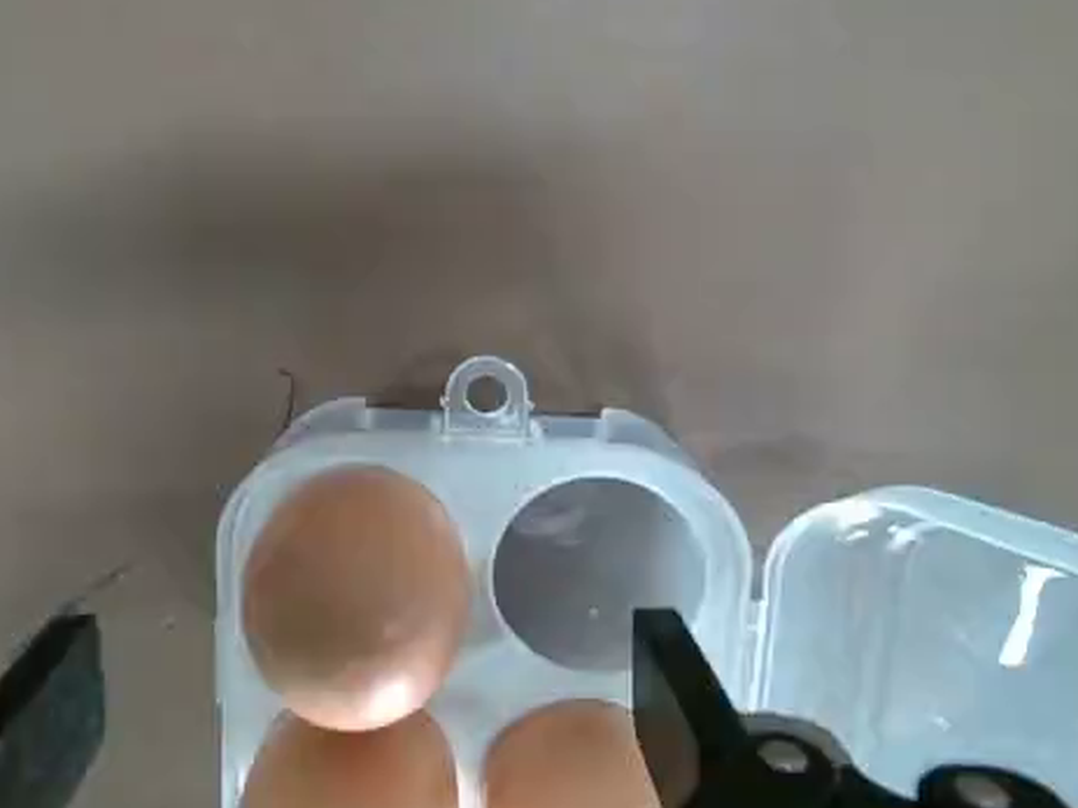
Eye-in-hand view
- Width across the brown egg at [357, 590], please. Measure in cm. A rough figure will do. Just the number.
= 4
